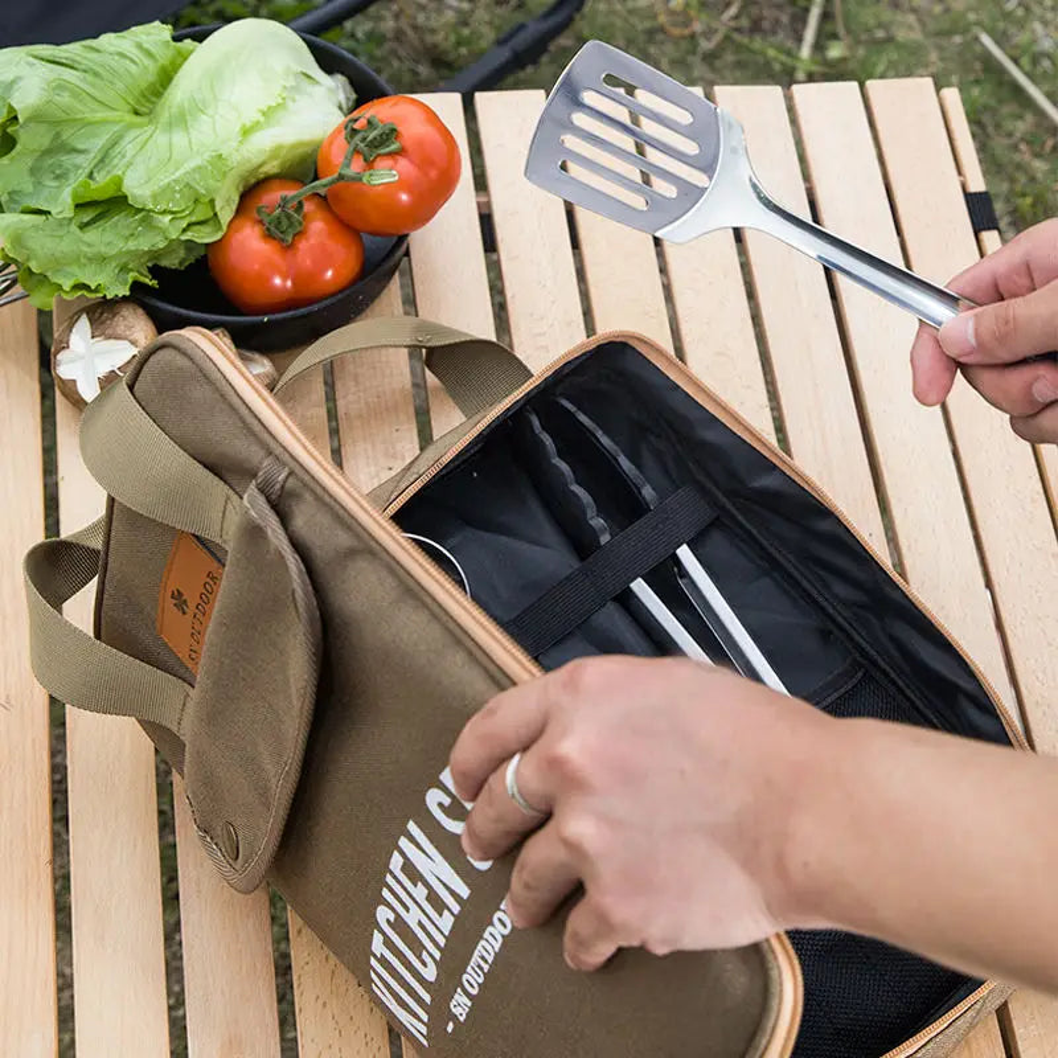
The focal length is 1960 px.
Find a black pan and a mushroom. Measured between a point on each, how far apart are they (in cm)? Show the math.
Black pan: pixel (294, 323), depth ≈ 89.8 cm
Mushroom: pixel (98, 348), depth ≈ 88.9 cm
Difference across the image ≈ 8.8 cm
Depth difference = 89.8 − 88.9 = 0.9 cm
Distance = √(difference across the image² + depth difference²) = √(8.8² + 0.9²) = 8.8 cm
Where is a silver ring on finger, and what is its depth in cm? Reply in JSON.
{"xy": [515, 788], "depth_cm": 63.3}
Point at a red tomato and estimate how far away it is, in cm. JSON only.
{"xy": [279, 262], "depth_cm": 88.8}
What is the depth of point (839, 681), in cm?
82.5
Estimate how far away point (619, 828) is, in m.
0.615
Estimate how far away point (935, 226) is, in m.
0.998
